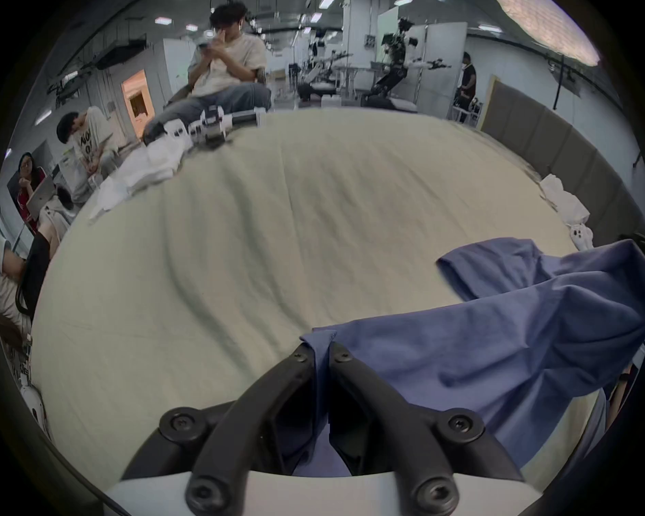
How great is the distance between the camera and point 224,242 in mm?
184

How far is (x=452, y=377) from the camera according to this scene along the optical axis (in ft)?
0.352

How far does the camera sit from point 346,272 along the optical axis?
16.6 centimetres

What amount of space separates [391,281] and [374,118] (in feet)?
1.905

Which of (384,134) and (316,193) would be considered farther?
(384,134)

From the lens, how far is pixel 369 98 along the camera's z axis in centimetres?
177.4

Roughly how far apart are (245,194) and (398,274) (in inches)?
8.08

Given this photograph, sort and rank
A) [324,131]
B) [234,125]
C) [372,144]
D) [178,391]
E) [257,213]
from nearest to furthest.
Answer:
[178,391] < [257,213] < [372,144] < [324,131] < [234,125]

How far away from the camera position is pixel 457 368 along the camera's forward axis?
11.0cm

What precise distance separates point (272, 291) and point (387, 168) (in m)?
0.256

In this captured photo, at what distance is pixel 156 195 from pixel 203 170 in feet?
0.333

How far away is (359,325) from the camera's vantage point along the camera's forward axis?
0.129 m

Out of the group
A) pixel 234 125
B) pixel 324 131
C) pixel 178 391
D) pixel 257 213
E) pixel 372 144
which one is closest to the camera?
pixel 178 391

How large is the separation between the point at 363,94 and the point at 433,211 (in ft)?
8.810

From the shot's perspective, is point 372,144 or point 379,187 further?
point 372,144

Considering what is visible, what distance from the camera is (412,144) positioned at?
0.366m

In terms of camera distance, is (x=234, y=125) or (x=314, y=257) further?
(x=234, y=125)

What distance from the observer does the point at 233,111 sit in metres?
0.613

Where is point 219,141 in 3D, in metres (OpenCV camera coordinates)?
(-0.256, -0.291, 0.382)

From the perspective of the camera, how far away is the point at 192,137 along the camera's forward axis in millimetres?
383

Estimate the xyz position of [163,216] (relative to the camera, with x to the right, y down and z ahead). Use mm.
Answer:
(-229, -61, 215)

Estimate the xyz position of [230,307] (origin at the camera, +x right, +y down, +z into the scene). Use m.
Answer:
(-0.075, 0.041, 0.144)

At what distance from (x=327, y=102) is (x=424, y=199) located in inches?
126.24
